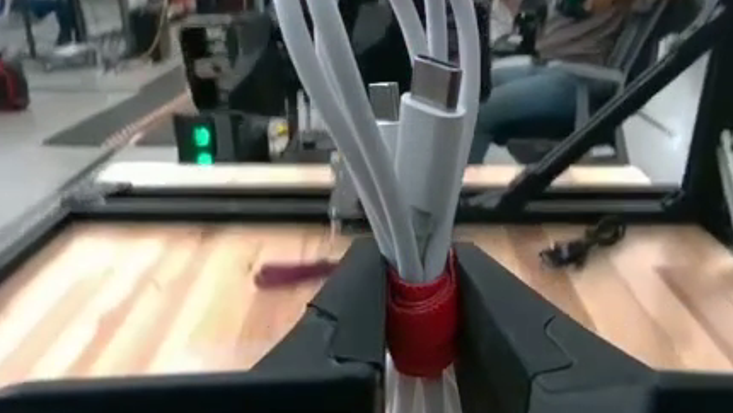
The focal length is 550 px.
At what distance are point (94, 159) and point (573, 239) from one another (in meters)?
3.107

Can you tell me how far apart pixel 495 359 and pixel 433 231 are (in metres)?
0.028

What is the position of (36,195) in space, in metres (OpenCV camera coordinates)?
(-1.621, -0.057, 2.743)

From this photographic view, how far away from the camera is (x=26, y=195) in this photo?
2.750 m

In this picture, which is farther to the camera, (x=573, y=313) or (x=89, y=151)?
(x=89, y=151)

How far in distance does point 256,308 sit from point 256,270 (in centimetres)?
6.2

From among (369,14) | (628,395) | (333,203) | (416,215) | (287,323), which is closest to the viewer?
(628,395)

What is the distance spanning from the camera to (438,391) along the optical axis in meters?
0.098

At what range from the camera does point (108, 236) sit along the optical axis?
618 millimetres

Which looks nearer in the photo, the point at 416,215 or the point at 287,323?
the point at 416,215

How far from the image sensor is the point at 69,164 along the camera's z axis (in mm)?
3096

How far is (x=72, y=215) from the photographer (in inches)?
25.34

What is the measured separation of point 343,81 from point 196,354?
15.80 inches

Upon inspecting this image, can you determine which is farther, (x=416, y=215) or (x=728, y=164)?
(x=728, y=164)

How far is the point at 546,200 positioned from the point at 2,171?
3.247 meters

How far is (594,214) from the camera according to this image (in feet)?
2.016

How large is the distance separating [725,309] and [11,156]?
144.37 inches

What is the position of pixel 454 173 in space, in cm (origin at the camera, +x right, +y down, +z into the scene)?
(1.6, -0.6, 9.9)

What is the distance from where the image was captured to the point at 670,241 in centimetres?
58.4

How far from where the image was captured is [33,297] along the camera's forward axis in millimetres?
514

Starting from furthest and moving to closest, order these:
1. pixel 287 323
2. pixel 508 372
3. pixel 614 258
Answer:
pixel 614 258
pixel 287 323
pixel 508 372

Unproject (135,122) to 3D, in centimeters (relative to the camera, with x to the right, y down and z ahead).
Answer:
(-155.5, -57.1, 372.7)

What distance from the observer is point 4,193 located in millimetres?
2778
